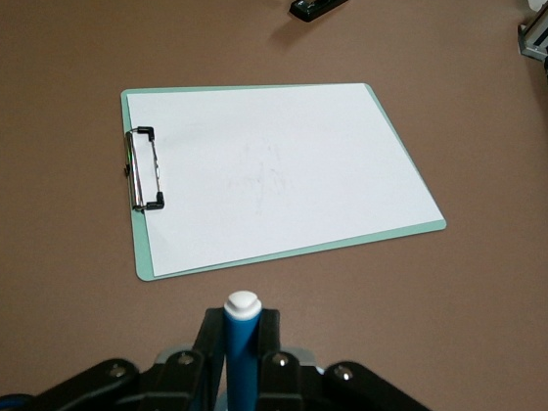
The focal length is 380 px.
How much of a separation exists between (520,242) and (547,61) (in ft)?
1.40

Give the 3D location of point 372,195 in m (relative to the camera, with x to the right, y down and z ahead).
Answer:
(0.103, -0.011, 0.400)

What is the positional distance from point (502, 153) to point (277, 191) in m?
0.32

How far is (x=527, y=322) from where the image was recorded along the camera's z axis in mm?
359

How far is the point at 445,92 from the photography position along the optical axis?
53.3 cm

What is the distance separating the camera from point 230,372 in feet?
0.51

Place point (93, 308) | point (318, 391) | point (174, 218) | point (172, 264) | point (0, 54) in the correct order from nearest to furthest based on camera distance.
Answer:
point (318, 391) < point (93, 308) < point (172, 264) < point (174, 218) < point (0, 54)

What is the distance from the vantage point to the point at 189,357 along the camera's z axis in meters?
0.12

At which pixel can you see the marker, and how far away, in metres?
(242, 357), 0.150 metres

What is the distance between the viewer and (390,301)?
0.34 metres

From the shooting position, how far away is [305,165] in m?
0.40

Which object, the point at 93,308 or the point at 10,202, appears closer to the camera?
the point at 93,308

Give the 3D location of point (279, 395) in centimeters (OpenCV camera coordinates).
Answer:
(0.1, 4.8, 9.7)

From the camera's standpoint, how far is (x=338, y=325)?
31.8cm

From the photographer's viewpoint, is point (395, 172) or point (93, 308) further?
point (395, 172)

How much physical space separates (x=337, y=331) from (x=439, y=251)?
144 mm

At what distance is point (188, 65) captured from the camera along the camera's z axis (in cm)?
45.1

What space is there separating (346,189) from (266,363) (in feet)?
0.97
